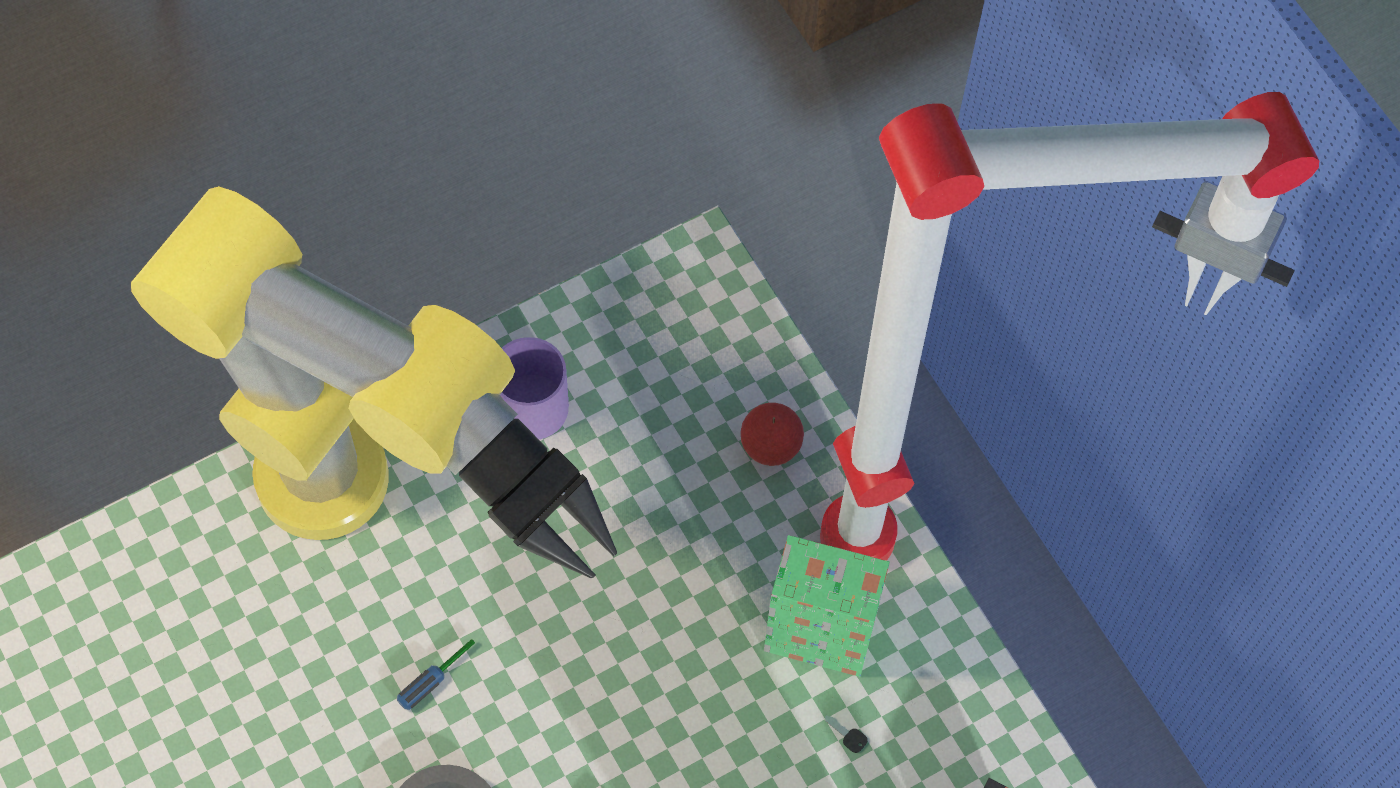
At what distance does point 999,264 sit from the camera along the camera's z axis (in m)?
2.924

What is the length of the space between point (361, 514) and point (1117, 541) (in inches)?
39.83

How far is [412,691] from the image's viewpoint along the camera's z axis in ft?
7.877

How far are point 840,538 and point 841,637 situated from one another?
145 mm

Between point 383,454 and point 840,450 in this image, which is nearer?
point 840,450

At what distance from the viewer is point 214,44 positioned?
11.648 ft

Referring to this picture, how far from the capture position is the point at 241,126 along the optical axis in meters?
3.493

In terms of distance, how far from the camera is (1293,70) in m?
2.091

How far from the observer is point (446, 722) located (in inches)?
94.82

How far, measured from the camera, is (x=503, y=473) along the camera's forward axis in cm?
215.8

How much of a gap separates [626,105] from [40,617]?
1.372m

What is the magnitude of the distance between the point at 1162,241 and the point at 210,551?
1026 mm

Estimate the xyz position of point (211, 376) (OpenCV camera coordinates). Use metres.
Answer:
(-0.671, -0.024, 3.327)

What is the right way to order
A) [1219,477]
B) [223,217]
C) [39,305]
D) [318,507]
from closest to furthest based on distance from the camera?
[223,217] → [318,507] → [1219,477] → [39,305]

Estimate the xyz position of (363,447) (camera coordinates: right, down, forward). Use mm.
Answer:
(-346, 55, 2493)

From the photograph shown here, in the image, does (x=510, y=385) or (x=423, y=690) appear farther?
(x=510, y=385)

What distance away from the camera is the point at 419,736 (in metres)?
2.402
